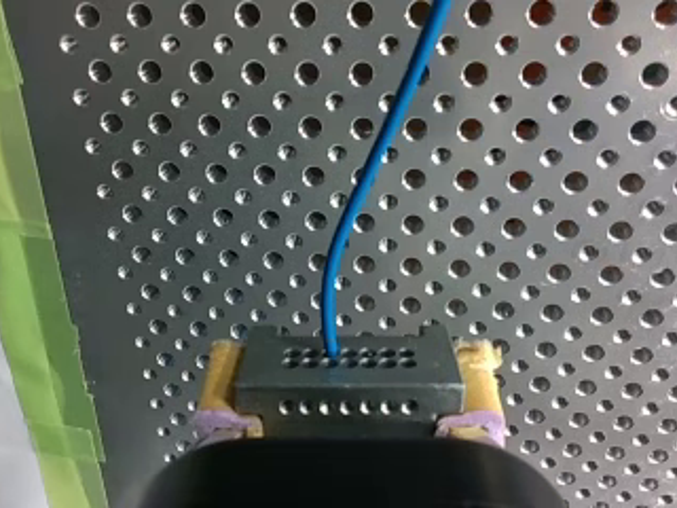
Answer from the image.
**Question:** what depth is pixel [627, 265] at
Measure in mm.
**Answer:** About 256 mm.

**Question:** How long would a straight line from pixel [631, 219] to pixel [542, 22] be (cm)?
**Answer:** roughly 8.3 cm

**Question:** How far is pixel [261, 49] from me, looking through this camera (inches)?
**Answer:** Pixel [261, 49] sits about 9.2 in away.

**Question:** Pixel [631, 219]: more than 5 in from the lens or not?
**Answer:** yes

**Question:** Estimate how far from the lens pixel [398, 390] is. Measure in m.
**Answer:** I'd say 0.112 m.

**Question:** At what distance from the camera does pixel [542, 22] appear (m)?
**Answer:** Depth: 0.218 m.

